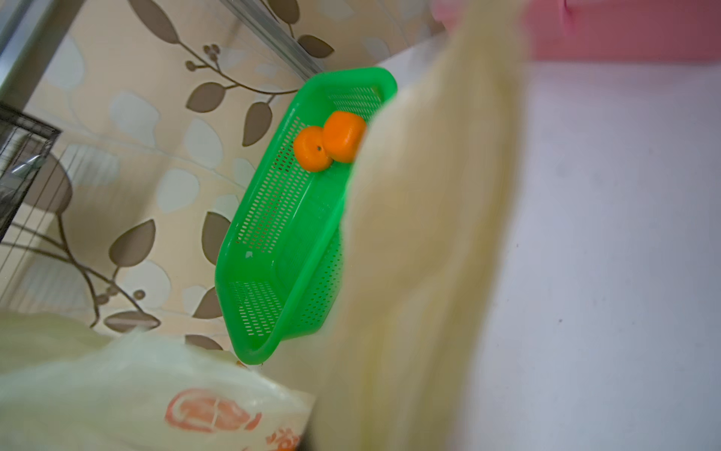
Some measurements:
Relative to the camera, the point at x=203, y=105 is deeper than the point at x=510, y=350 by 28.7 cm.
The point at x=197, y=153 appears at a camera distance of 49.3 cm.
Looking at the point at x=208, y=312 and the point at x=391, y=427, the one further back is the point at x=208, y=312.
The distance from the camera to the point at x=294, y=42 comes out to 58.7 cm.
